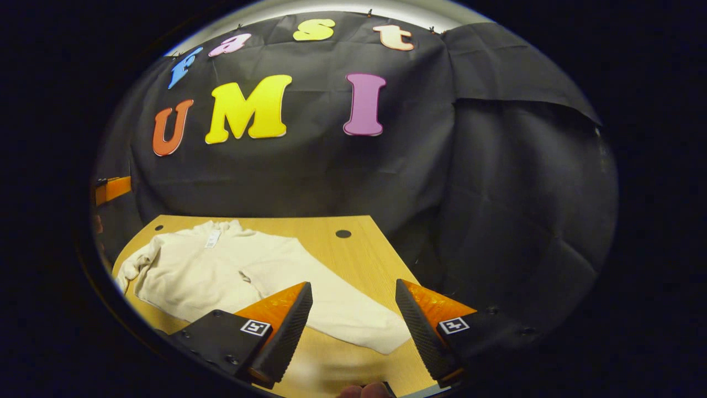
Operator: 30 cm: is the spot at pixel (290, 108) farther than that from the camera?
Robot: yep
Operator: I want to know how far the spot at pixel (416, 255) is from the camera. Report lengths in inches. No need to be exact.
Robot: around 36 in
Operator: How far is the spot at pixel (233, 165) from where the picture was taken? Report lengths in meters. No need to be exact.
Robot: around 0.57 m
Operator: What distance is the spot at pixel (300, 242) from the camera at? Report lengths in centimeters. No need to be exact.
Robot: around 53 cm
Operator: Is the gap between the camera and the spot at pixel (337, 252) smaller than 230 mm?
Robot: nope
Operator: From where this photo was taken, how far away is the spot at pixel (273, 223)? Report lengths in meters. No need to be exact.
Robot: around 0.64 m
